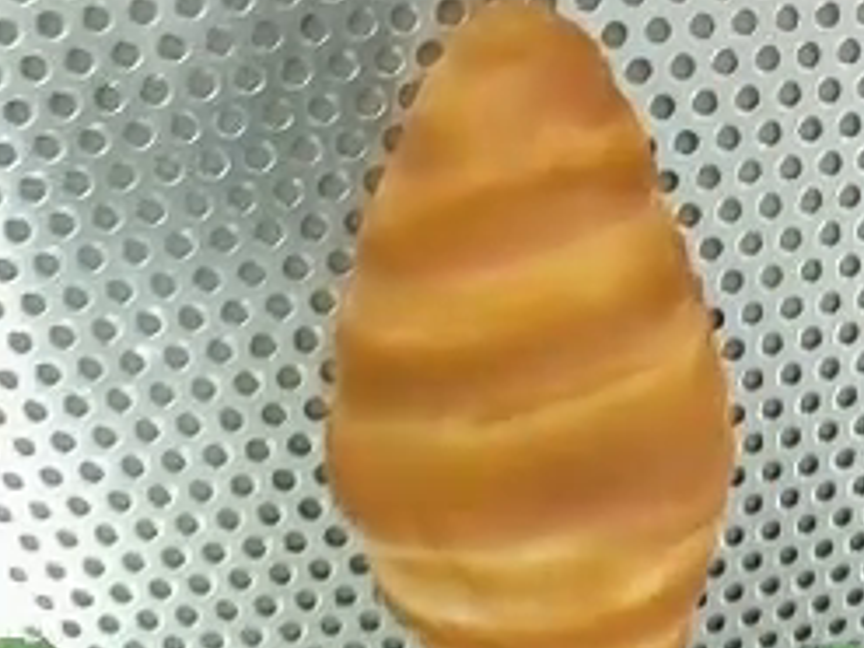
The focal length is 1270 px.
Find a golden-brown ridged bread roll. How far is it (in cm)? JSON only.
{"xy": [533, 453], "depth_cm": 19.4}
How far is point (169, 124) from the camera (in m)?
0.22
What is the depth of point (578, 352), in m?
0.19
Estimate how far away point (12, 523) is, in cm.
23.8
